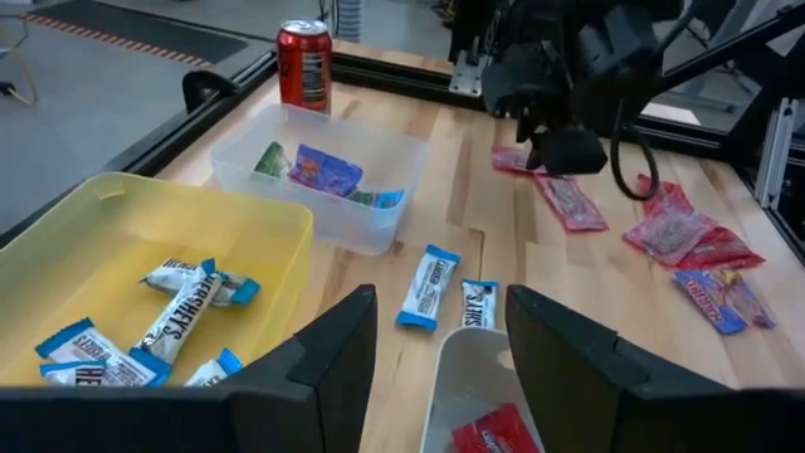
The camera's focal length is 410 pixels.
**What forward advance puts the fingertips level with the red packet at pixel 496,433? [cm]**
11.1 centimeters or so.

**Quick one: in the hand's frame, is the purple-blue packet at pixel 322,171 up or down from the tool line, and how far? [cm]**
The gripper should go 3.4 centimeters down.

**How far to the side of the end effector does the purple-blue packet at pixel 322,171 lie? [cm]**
It's 10.0 centimeters to the left.

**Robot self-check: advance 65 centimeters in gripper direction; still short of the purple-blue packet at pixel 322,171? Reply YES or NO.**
NO

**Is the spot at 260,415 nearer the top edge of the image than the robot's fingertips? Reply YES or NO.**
NO.

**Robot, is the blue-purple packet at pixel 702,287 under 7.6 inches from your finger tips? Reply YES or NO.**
NO

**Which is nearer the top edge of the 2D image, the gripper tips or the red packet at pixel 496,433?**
The gripper tips are nearer the top of the 2D image than the red packet at pixel 496,433.

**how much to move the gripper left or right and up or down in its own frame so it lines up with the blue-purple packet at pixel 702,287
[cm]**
It's 27.8 centimeters to the right and 13.1 centimeters down in the gripper's frame.

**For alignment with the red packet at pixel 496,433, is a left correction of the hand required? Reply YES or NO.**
NO

